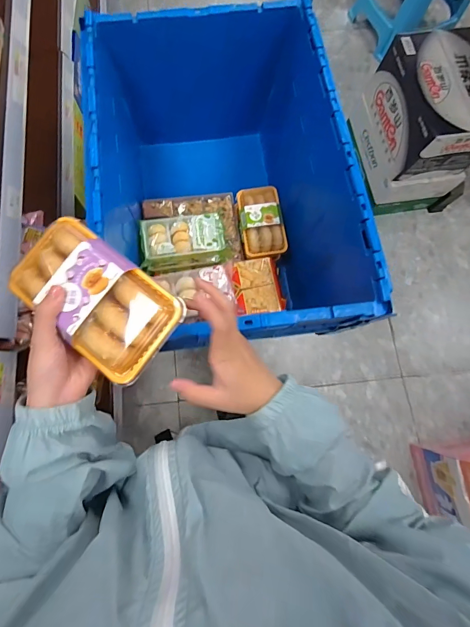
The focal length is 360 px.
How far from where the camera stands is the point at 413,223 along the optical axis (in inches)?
59.73

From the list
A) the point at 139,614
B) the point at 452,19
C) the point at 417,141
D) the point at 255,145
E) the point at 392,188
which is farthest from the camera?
the point at 452,19

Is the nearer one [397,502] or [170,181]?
[397,502]

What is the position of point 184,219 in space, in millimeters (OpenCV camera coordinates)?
(-104, -199, 704)

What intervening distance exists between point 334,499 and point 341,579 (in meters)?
0.141

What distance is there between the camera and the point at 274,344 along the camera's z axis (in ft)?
4.458

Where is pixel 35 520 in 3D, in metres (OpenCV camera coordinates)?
(-0.171, 0.172, 0.312)

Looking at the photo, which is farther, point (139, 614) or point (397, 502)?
point (397, 502)

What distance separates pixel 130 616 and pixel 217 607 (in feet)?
0.171

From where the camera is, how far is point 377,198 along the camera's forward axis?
1.368 metres

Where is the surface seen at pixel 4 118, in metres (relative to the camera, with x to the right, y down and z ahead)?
(-0.457, -0.389, 0.624)

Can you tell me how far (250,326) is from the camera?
0.504 m

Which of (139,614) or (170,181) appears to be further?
(170,181)

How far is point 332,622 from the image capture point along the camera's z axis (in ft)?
0.661

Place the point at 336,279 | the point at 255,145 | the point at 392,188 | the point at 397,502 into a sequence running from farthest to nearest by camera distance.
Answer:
the point at 392,188, the point at 255,145, the point at 336,279, the point at 397,502

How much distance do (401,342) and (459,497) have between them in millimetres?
498

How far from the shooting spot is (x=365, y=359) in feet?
4.702

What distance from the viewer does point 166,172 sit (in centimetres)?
99.0

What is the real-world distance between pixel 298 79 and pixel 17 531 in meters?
0.789

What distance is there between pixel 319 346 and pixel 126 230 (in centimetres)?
92.0

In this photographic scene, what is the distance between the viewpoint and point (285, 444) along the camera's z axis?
1.169ft

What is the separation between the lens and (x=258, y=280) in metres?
0.755

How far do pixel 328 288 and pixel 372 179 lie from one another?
0.789m
